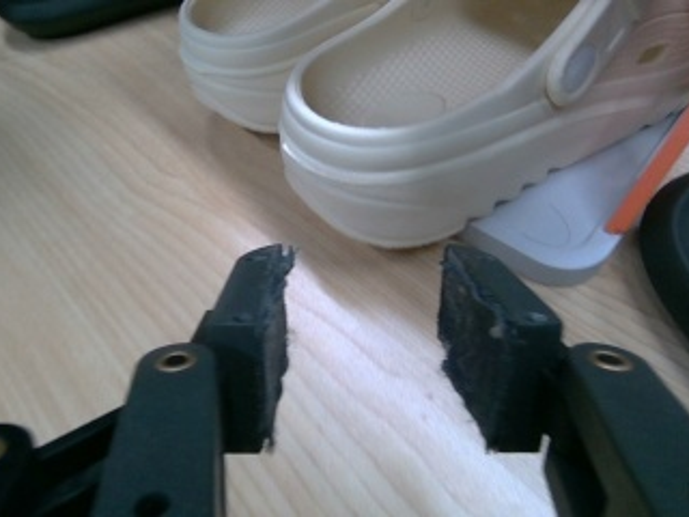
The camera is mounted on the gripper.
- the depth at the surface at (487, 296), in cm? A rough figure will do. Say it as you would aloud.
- eight centimetres
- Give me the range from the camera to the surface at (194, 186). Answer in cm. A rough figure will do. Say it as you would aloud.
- twenty-four centimetres
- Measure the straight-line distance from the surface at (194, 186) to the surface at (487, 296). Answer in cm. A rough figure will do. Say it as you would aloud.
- nineteen centimetres
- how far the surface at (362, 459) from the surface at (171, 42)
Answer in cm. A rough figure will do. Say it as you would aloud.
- thirty centimetres
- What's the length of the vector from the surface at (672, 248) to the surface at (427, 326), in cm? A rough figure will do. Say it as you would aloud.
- nine centimetres
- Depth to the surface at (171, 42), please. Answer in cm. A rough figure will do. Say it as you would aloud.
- thirty-two centimetres
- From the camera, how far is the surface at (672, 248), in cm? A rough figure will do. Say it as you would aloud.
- eighteen centimetres
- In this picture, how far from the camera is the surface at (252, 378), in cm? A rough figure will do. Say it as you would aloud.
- seven centimetres
